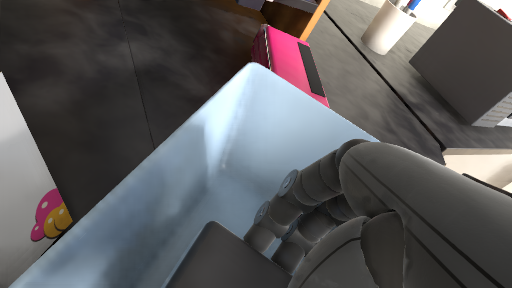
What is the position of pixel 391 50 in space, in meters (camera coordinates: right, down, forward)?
(0.343, -0.237, 0.836)

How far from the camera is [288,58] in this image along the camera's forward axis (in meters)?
0.420

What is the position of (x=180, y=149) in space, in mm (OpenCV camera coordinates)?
(-42, 3, 183)

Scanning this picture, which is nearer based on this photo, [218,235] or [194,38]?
[218,235]

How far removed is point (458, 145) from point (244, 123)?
49.6cm

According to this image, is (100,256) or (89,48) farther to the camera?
(89,48)

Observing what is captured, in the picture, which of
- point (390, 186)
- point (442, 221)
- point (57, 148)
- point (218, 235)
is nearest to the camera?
point (442, 221)

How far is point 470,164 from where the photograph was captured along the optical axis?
1903 mm

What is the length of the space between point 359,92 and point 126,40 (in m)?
0.378

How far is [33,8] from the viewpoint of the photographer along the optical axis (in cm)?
34.3

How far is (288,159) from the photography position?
0.285m

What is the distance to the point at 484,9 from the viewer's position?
650 mm

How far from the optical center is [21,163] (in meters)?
0.165

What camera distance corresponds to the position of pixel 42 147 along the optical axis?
243 mm

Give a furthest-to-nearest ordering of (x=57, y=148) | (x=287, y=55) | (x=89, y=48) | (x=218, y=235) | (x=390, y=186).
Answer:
(x=287, y=55), (x=89, y=48), (x=57, y=148), (x=218, y=235), (x=390, y=186)

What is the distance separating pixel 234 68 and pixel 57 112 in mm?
228

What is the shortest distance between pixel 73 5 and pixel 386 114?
475 mm

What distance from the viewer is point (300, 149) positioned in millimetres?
279

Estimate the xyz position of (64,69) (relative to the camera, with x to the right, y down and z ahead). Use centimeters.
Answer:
(-17.6, -6.9, 30.4)

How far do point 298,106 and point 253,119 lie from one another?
4.0 centimetres

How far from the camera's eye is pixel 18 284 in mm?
99

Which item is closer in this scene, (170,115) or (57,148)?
(57,148)

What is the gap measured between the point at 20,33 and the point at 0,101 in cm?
21.1
